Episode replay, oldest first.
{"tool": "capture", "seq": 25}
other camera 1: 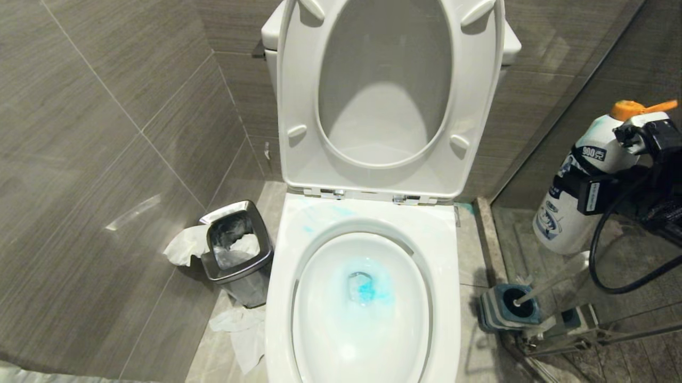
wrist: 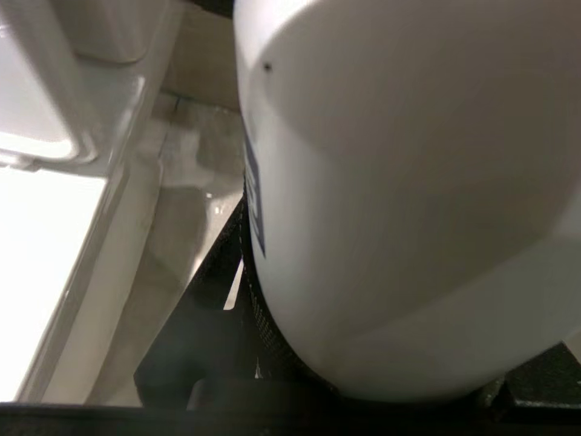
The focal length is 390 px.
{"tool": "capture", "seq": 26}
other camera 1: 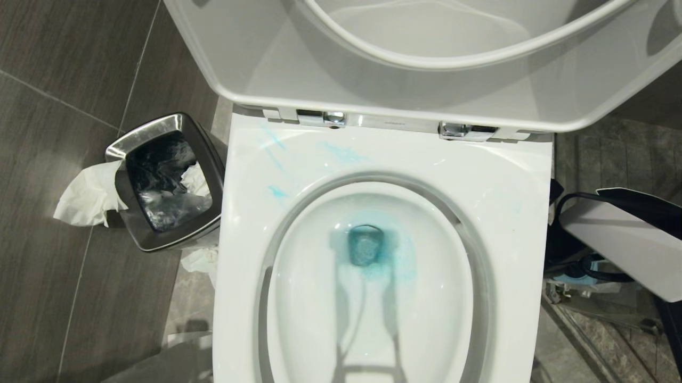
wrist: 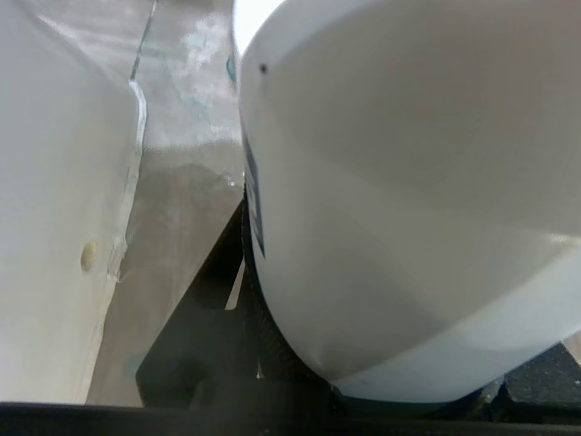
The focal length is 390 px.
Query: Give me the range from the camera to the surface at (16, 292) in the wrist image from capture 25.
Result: 0.277 m.
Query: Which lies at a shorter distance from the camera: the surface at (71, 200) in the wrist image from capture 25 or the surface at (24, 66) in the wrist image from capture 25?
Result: The surface at (24, 66) in the wrist image from capture 25.
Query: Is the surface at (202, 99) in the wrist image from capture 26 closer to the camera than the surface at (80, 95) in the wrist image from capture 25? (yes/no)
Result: No.
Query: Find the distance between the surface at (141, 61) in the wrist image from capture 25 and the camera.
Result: 0.298 m.
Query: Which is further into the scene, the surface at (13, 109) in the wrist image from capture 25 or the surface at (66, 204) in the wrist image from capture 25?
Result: The surface at (66, 204) in the wrist image from capture 25.
